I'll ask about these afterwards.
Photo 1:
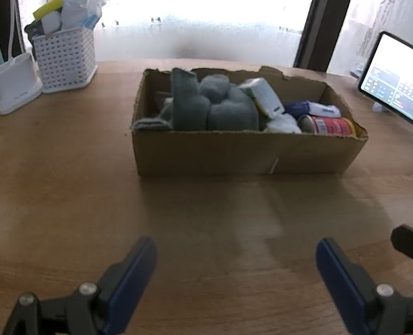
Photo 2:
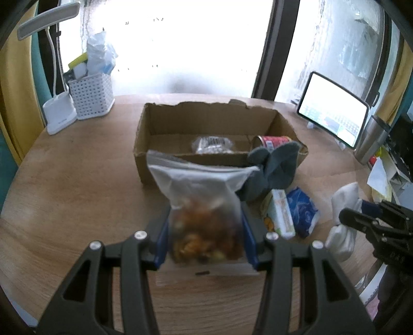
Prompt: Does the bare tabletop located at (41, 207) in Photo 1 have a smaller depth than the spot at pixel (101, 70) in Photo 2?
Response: Yes.

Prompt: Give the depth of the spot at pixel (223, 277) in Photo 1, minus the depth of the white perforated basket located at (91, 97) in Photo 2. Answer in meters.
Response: -0.092 meters.

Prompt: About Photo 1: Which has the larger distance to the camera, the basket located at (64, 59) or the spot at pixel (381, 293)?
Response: The basket located at (64, 59).

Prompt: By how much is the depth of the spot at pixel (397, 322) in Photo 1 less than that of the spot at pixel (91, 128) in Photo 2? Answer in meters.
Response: 0.242 meters.

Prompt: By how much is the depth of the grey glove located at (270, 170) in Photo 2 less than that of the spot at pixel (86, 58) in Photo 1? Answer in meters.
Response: 0.164 meters.

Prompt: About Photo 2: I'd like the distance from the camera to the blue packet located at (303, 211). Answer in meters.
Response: 0.192 meters.

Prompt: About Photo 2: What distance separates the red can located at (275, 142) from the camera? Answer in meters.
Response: 0.224 meters.

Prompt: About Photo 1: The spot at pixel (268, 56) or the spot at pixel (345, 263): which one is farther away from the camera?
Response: The spot at pixel (268, 56).

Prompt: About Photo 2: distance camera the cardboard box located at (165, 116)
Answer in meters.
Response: 0.254 meters.

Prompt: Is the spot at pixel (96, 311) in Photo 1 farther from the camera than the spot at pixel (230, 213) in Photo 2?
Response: No.

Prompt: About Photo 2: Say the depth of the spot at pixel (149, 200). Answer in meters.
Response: 0.198 meters.

